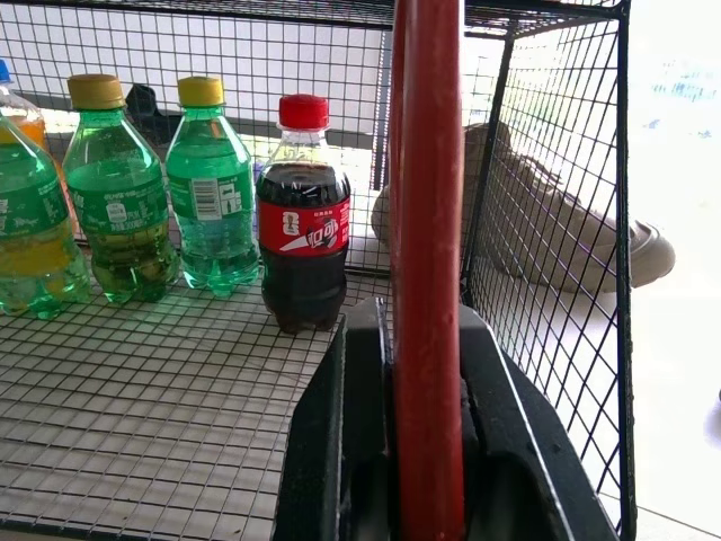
Q: With the gripper opened to 1 cm, will the tiny metal cap at pixel (94, 90) fit between the fingers? True or false?
A: False
